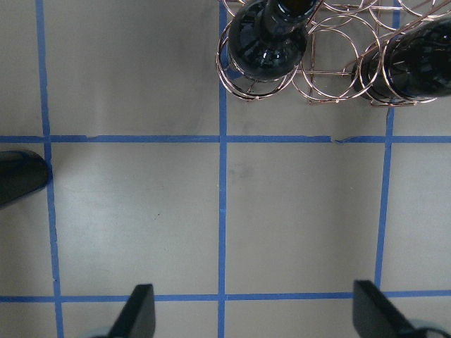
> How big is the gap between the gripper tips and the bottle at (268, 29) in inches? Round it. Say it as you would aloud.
seven inches
